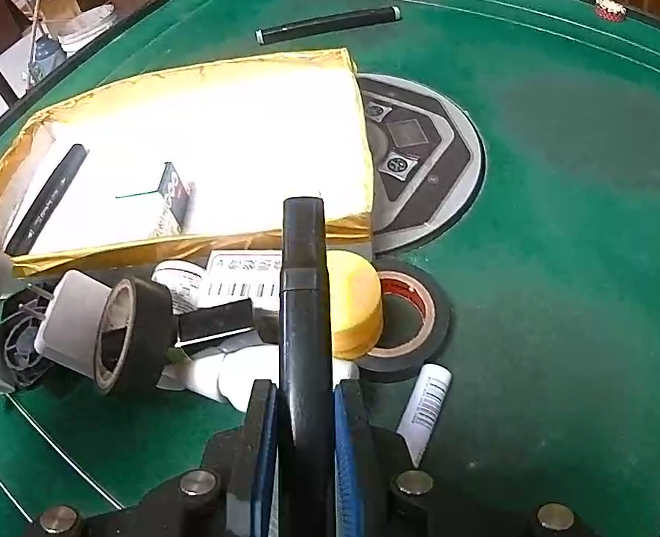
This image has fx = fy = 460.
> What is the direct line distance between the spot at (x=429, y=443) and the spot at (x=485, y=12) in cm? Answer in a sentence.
distance from the spot at (x=429, y=443) to the spot at (x=485, y=12) is roughly 43.9 centimeters
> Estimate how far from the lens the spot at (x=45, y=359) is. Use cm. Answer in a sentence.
Looking through the camera, the spot at (x=45, y=359) is about 21.1 centimeters away.
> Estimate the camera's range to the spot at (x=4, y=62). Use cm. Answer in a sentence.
The spot at (x=4, y=62) has a depth from the camera of 253.4 centimeters.
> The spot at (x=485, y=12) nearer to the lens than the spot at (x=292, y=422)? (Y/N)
N.
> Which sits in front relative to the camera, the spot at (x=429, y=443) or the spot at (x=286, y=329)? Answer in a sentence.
In this photo, of the spot at (x=429, y=443) and the spot at (x=286, y=329), the one closer to the camera is the spot at (x=286, y=329).
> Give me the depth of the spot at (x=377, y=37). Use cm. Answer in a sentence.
The distance from the camera to the spot at (x=377, y=37) is 40.0 centimeters.
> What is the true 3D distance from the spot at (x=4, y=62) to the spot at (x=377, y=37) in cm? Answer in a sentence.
As the crow flies, the spot at (x=4, y=62) to the spot at (x=377, y=37) is 352.7 centimeters.
